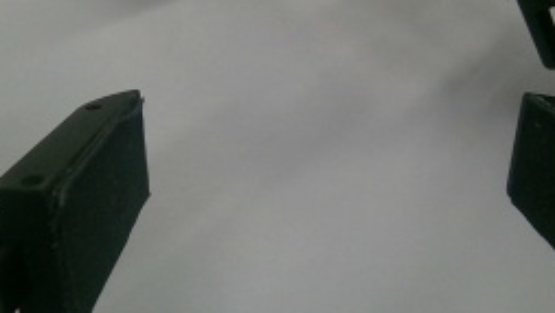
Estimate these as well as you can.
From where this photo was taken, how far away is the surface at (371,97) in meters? Close to 0.253 metres.
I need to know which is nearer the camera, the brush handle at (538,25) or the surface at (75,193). The surface at (75,193) is nearer.
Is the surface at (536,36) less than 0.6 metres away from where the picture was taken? Yes.
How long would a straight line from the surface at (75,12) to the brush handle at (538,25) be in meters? Around 0.218 metres.
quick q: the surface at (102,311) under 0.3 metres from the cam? Yes.
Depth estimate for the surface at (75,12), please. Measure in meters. 0.201 metres from the camera.
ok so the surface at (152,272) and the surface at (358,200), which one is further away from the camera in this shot The surface at (358,200) is the farther one.
